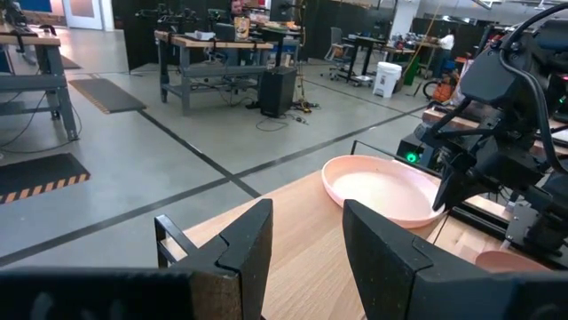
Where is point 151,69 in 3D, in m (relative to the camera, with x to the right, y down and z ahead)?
(-2.376, -1.635, 5.045)

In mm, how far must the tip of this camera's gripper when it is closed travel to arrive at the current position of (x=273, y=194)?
311

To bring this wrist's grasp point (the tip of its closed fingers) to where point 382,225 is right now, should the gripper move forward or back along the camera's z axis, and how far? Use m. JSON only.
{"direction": "back", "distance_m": 0.027}

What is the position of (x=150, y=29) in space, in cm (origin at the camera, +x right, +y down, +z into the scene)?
(-217.2, -212.5, 457.1)

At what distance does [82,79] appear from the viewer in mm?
4093

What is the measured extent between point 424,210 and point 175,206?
1.79 m

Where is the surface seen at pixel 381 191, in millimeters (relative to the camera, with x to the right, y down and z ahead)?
(156, 47, 470)

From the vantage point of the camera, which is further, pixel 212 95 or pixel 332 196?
pixel 212 95

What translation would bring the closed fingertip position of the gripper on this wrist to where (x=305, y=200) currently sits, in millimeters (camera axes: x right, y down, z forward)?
(19, 36, 307)

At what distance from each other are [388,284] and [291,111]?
413.1cm

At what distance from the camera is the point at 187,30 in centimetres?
352.3

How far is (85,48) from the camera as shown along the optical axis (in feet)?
17.30

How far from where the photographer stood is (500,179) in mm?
339

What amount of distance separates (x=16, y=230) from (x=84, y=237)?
36.4 centimetres

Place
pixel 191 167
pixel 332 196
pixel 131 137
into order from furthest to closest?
pixel 131 137
pixel 191 167
pixel 332 196

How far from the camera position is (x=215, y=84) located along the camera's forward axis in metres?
4.32

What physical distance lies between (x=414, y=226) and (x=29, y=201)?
2252 mm

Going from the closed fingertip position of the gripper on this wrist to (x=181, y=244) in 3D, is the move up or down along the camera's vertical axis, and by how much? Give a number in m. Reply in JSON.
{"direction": "down", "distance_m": 0.058}

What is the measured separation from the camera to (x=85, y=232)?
161.6cm

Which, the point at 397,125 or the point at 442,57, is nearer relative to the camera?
the point at 397,125

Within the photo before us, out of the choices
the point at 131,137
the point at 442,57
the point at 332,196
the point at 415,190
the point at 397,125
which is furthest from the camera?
the point at 442,57

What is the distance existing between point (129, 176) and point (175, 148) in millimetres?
587

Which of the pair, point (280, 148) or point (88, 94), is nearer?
point (280, 148)

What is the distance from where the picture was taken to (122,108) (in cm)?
330.9

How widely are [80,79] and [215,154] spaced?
2911 mm

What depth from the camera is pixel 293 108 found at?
4.27 metres

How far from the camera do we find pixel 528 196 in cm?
35.6
